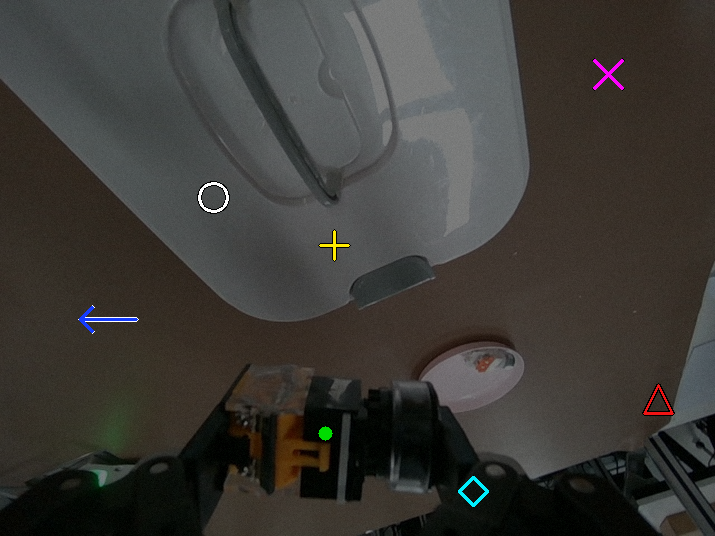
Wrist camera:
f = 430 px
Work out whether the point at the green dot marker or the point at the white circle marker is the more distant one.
the point at the white circle marker
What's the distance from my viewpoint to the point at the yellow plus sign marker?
29.6cm
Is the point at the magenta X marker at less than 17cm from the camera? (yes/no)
no
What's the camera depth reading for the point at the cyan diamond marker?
10.2cm
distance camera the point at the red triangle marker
94.2cm
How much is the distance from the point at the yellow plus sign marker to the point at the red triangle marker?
97.8cm
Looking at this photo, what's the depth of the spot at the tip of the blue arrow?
50.2cm
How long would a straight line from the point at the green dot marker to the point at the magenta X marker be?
45.0cm
